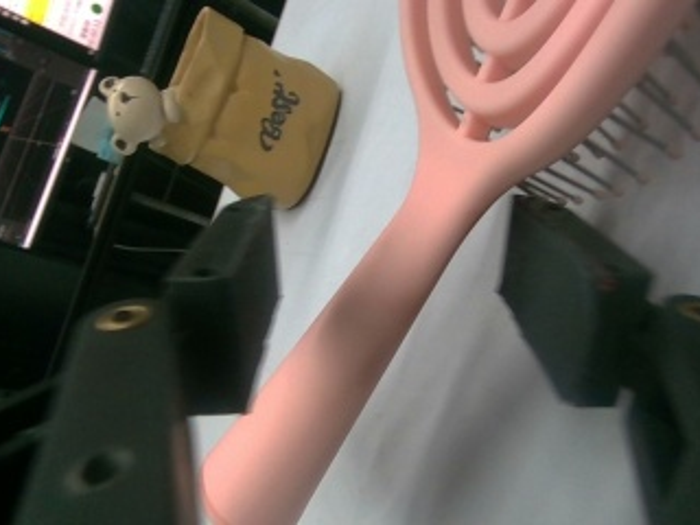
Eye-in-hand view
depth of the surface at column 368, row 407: 15.8 cm
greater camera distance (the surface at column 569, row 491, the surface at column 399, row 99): the surface at column 399, row 99
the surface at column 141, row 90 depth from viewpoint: 20.9 cm
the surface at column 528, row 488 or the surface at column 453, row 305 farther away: the surface at column 453, row 305
